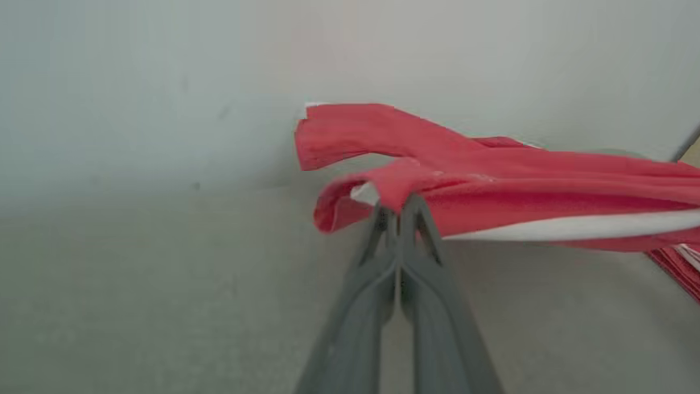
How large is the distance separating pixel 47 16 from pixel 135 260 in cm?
17.8

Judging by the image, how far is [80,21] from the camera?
0.29 meters

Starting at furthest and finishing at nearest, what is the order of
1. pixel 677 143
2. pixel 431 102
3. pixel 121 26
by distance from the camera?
pixel 677 143
pixel 431 102
pixel 121 26

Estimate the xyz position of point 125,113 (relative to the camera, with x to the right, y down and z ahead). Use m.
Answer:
(-0.188, -0.071, 0.343)

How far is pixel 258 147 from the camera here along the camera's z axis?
0.42 metres

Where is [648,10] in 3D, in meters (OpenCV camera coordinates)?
(0.475, -0.298, 0.545)

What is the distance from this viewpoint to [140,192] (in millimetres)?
394

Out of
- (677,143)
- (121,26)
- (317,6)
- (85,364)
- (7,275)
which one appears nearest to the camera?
(85,364)

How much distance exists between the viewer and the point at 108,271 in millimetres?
276

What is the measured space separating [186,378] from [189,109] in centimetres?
23.2

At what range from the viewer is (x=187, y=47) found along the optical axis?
330 mm

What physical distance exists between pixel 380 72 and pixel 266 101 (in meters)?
0.13

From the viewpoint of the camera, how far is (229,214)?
0.34m

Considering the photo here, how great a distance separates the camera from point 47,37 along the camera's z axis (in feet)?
0.94

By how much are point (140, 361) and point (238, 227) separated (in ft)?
0.41

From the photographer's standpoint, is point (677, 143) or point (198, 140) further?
point (677, 143)

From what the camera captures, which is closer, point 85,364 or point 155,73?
point 85,364

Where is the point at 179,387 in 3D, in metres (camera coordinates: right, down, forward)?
(-0.094, 0.106, 0.224)

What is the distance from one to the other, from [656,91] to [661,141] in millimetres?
227

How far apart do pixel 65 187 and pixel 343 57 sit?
0.921 feet

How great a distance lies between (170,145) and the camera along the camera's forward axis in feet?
1.24

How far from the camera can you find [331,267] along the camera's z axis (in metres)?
0.31
